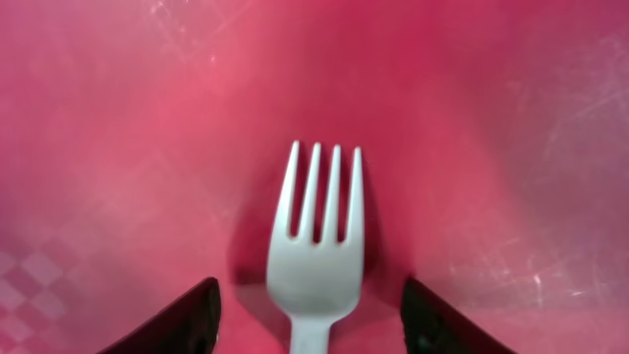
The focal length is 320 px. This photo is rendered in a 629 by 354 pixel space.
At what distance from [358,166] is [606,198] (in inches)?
2.41

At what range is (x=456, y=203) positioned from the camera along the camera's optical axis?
0.272ft

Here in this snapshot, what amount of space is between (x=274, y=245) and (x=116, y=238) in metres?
0.055

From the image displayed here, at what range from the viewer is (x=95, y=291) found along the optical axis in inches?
4.43

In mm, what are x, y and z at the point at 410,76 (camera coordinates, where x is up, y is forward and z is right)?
(23, 73, 23)

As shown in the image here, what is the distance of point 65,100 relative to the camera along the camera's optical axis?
8.6cm

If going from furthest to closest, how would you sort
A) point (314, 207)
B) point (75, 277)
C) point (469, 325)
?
point (75, 277) → point (314, 207) → point (469, 325)

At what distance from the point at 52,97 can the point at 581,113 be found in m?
0.133

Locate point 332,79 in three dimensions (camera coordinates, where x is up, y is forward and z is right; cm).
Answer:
(2.3, 7.5, 0.5)

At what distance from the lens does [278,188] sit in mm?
88

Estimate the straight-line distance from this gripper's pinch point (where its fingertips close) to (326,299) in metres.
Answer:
0.009

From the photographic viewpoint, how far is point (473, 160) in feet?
0.257

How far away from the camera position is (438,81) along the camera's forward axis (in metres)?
0.072

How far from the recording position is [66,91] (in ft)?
0.279

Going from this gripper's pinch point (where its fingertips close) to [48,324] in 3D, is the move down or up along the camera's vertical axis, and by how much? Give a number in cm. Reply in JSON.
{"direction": "down", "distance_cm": 2.3}

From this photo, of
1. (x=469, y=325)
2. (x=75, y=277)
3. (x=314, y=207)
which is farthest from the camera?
(x=75, y=277)

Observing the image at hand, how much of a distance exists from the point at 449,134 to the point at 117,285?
11.7 cm

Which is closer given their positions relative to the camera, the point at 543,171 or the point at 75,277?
the point at 543,171

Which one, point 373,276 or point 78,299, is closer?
point 373,276

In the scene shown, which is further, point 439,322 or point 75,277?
point 75,277

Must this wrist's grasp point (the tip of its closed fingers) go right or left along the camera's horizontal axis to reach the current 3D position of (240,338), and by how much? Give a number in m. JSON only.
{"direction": "left", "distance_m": 0.025}

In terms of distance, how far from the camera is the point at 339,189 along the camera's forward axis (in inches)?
3.29

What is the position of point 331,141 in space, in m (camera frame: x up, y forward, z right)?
(0.009, 0.081, 0.005)

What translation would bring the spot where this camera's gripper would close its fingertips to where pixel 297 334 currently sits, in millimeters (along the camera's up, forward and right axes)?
(-14, 3, -4)

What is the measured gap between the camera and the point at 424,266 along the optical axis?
0.300 feet

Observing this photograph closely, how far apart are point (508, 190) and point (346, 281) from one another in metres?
0.048
